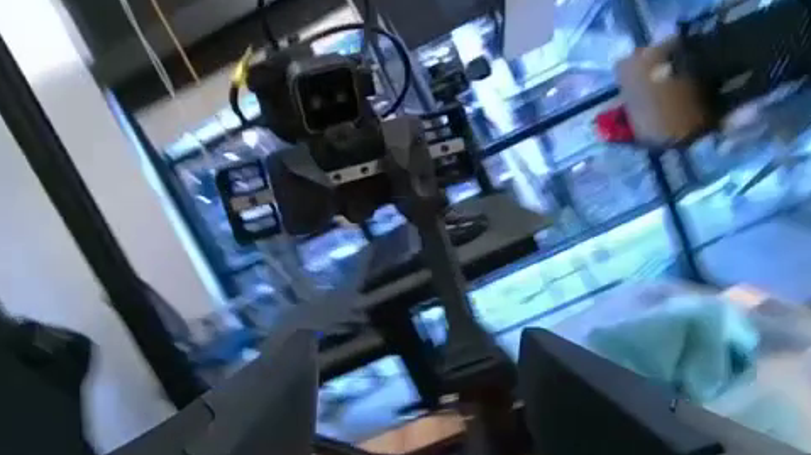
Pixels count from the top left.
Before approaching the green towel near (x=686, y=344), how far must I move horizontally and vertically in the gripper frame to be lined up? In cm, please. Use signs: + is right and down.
[25.5, 17.7]
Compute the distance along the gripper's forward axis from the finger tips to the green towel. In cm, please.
31.4
